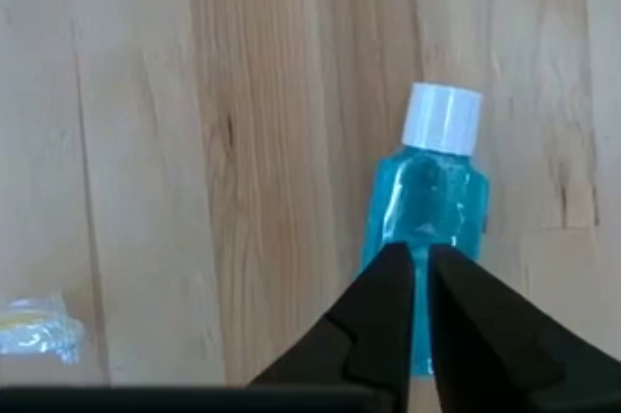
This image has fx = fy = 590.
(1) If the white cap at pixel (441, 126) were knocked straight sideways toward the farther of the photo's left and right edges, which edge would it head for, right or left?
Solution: left
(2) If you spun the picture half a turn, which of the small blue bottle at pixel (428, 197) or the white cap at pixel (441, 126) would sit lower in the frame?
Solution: the white cap
